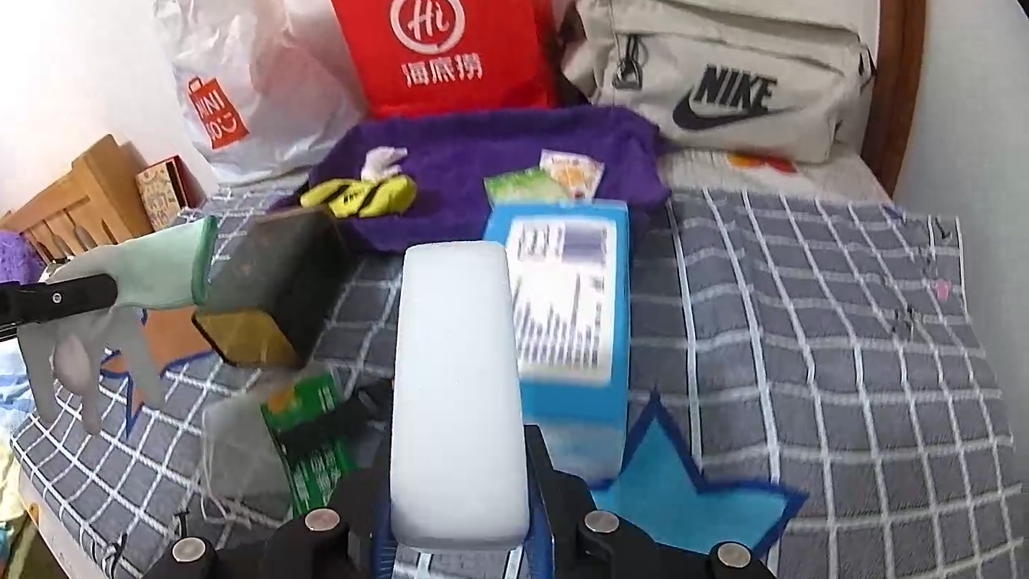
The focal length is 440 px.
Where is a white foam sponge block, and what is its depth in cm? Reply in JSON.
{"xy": [459, 495], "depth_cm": 9.2}
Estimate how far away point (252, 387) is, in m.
0.301
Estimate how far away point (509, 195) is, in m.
0.342
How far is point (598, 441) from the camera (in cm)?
18.5
